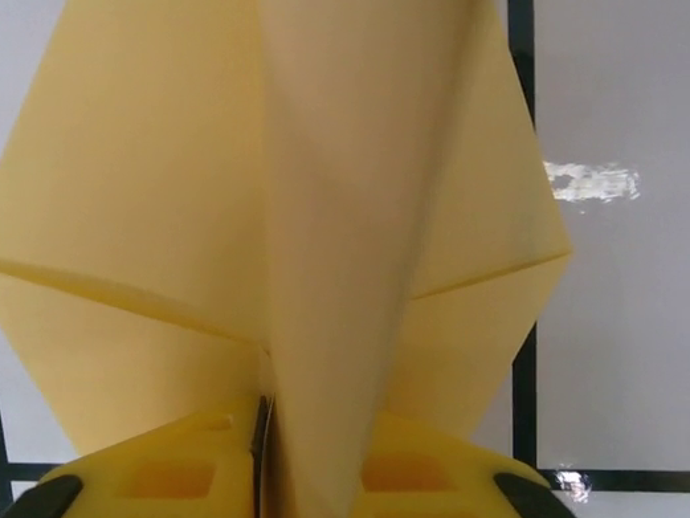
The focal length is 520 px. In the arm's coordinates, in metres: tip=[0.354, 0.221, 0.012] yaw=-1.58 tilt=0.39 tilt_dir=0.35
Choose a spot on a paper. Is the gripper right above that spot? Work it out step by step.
Paper: at (269, 182)
Going straight down, the gripper lands at: (286, 417)
Error right in the image ≈ -0.002 m
Error up in the image ≈ 0.042 m
Image right, in the arm's axes = (cos(yaw), sin(yaw)) = (cos(-1.58), sin(-1.58)) = (-0.009, -1.000)
Image up, in the arm's axes = (-sin(yaw), cos(yaw)) = (1.000, -0.009)
Move = error right * image right + error up * image up = -0.002 * (-0.009, -1.000) + 0.042 * (1.000, -0.009) = (0.042, 0.002) m
Goal = tip + move = (0.354, 0.221) + (0.042, 0.002) = (0.396, 0.223) m
Length of the move = sqrt(0.042^2 + 0.002^2) = 0.042 m
Lined up (within 0.02 m)? 0.042 >= 0.02, so no
